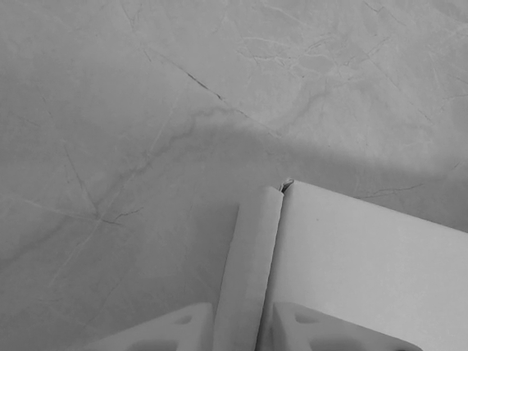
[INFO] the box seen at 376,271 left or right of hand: right
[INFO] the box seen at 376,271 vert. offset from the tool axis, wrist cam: up: 0.5 cm
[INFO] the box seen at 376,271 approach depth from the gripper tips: 1.6 cm
